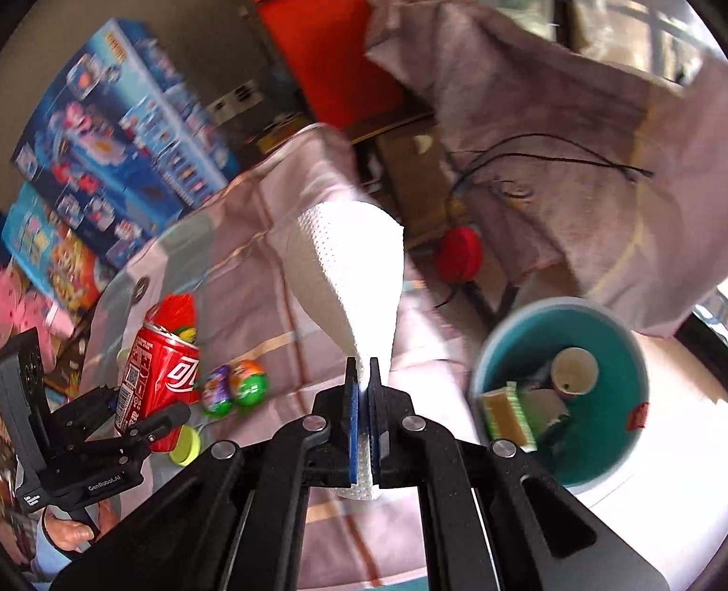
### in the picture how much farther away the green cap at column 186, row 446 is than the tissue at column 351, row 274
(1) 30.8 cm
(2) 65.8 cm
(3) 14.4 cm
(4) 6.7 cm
(3) 14.4 cm

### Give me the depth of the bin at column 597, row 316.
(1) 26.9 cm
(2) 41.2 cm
(1) 26.9 cm

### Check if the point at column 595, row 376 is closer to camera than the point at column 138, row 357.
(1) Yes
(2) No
(2) No

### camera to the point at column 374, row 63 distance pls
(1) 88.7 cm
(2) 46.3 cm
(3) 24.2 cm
(2) 46.3 cm

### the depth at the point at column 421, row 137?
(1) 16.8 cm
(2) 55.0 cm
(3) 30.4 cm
(2) 55.0 cm

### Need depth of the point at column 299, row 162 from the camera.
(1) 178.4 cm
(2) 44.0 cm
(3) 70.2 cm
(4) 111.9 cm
(2) 44.0 cm

